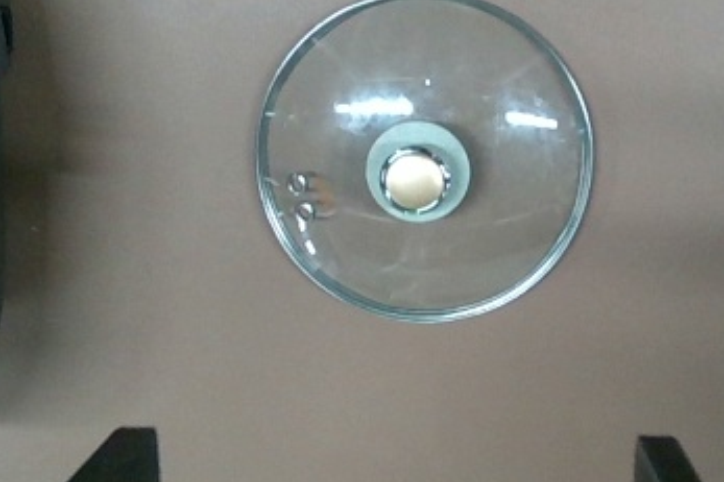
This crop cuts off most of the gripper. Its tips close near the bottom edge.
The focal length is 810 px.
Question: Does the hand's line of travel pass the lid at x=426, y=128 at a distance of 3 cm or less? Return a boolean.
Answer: false

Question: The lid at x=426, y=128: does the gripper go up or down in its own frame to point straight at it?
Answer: It's up in the gripper's frame.

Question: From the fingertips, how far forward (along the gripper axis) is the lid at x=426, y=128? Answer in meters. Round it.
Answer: Estimated 0.39 m.

